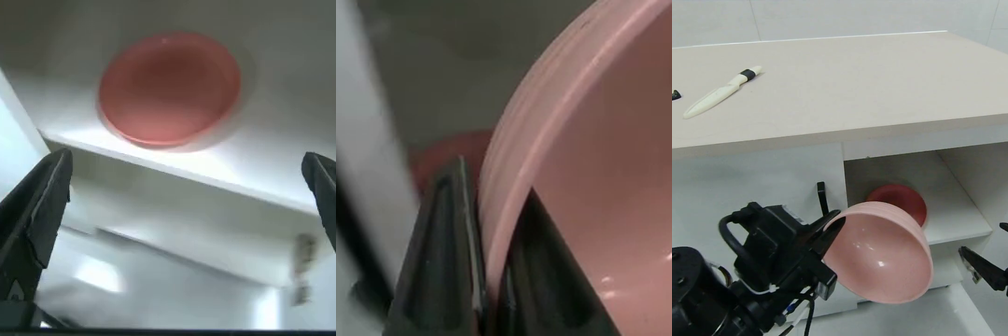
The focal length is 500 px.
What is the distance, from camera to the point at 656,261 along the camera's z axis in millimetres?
172

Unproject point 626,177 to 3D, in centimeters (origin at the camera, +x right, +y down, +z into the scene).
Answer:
(3.7, 0.3, 16.1)

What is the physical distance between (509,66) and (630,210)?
0.116 metres

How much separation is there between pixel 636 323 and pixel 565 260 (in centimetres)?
8.9

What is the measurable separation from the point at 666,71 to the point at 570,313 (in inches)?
3.48

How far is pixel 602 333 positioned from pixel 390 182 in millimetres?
154

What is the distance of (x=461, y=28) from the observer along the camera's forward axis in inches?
8.58

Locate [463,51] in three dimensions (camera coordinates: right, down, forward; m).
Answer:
(-0.019, -0.052, 0.223)

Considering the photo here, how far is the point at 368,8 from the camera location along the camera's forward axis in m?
0.174

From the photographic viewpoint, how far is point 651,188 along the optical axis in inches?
6.54

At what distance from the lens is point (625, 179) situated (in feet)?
0.530

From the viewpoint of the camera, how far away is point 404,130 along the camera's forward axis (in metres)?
0.211

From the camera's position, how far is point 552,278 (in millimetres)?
88

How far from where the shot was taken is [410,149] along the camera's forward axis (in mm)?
218

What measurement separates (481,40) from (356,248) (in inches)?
4.30

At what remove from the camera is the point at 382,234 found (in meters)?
0.222

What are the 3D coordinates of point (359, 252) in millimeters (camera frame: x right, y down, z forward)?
(-64, 37, 212)
